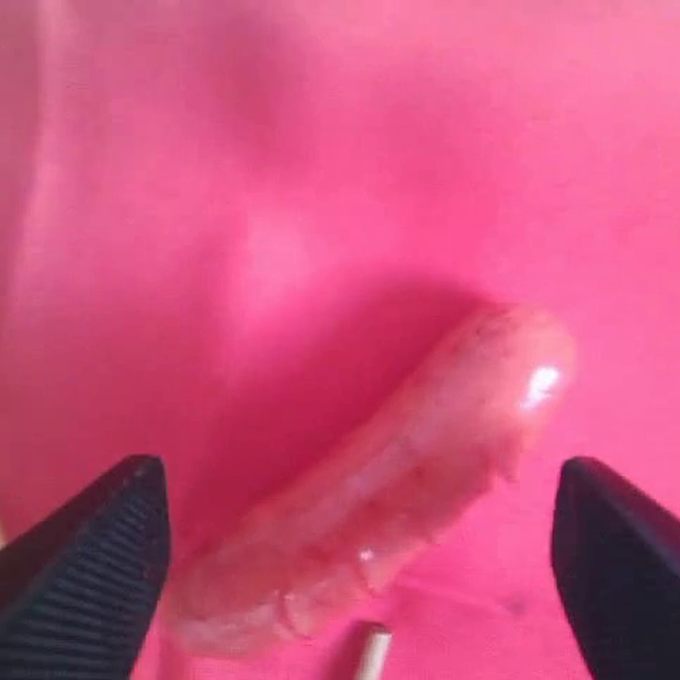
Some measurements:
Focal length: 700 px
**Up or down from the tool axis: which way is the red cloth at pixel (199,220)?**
Go up.

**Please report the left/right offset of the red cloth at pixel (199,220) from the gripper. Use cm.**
3.5 cm to the left, more or less.

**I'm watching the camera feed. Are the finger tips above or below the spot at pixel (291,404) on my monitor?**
In the shot, the finger tips are below the spot at pixel (291,404).

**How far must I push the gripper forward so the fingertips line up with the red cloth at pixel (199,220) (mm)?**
Close to 47 mm.

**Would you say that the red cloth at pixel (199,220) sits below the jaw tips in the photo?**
No.

